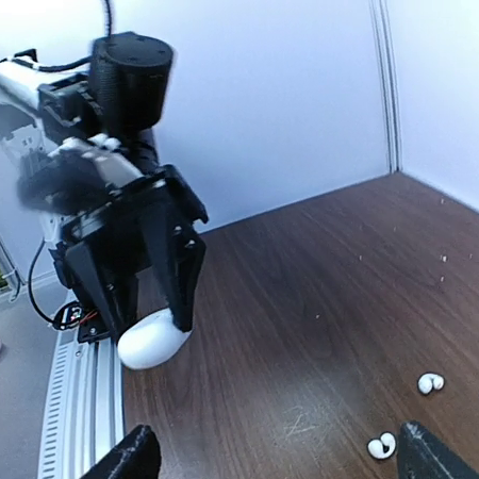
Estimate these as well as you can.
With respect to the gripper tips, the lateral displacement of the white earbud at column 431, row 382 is 17.3 cm to the right.
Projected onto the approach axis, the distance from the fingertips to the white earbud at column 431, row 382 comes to 20.6 cm.
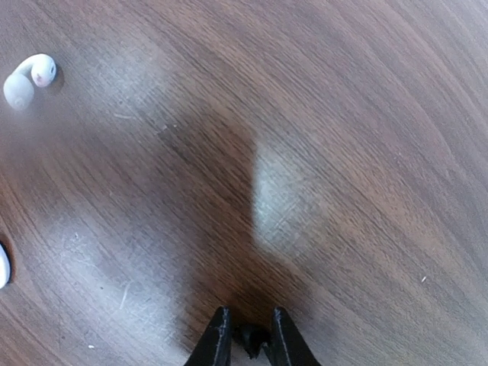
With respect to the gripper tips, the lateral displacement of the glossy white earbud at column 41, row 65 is 9.2 cm to the left.
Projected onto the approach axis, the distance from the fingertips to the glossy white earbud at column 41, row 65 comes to 3.1 cm.
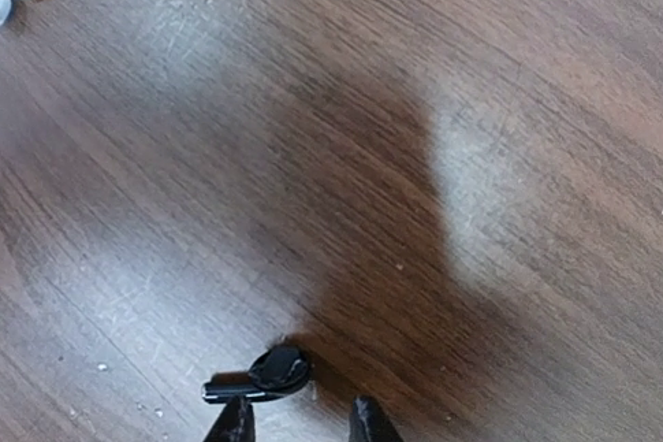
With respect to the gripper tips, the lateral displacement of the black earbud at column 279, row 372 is 0.5 cm to the left.
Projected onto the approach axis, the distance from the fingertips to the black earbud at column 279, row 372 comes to 1.5 cm.
